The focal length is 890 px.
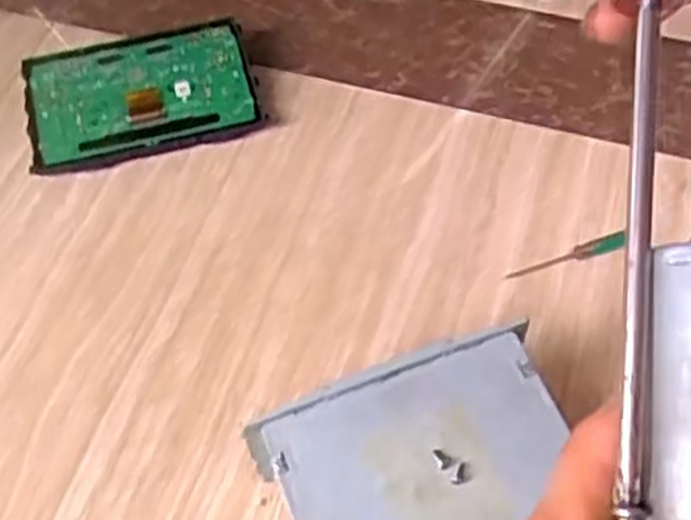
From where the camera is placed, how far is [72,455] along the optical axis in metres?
0.641

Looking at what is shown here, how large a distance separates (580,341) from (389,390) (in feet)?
0.627

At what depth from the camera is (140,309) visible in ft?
2.228

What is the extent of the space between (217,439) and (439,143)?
303mm

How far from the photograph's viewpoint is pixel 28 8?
2.698 feet

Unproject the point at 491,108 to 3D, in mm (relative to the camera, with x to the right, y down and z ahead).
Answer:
(123, -128, 751)

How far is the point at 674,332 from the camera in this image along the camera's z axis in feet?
0.620

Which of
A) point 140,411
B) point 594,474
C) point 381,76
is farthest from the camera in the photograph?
point 381,76

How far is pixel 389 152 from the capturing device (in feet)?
2.473

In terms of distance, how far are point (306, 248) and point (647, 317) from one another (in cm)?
51.5

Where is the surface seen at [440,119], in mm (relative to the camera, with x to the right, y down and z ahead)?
(80, -118, 752)

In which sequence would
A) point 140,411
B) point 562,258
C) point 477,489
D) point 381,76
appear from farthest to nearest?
1. point 381,76
2. point 562,258
3. point 140,411
4. point 477,489

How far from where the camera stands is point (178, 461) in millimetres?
623

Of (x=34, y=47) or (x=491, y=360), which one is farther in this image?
(x=34, y=47)

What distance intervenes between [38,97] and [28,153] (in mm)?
48

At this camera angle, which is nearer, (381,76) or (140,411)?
(140,411)

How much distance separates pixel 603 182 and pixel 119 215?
40.1 centimetres

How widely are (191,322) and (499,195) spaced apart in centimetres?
26.5

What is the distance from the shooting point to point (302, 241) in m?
0.704

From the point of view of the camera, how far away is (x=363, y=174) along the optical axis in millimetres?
748

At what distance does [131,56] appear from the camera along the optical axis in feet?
2.473

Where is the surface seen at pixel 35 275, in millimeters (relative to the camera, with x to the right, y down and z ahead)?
(-237, 12, 690)

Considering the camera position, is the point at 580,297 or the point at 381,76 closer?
the point at 580,297
